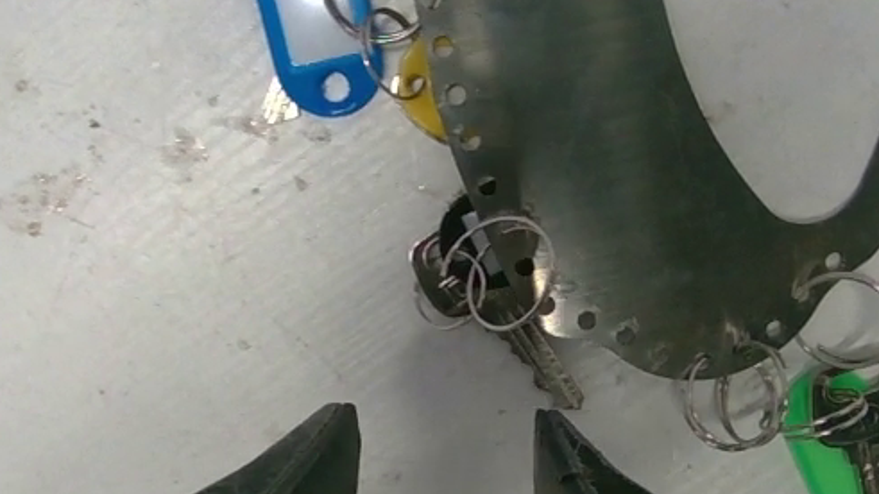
Q: Project the fingertip-to-green key vector onto the approach axis: how long is it in centimeters? Format: JSON
A: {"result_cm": 0.8}
Q: Forward distance along the gripper's pointing direction, fingertips to the blue tag in centimeters? Format: JSON
A: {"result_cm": 6.6}
Q: lateral offset of the green key from the end effector's fingertips. I need it in centimeters. Format: JSON Positive means right.
A: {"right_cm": 9.0}
Q: Gripper needs to go left or right to reach the blue tag? Format: JSON
A: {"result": "left"}
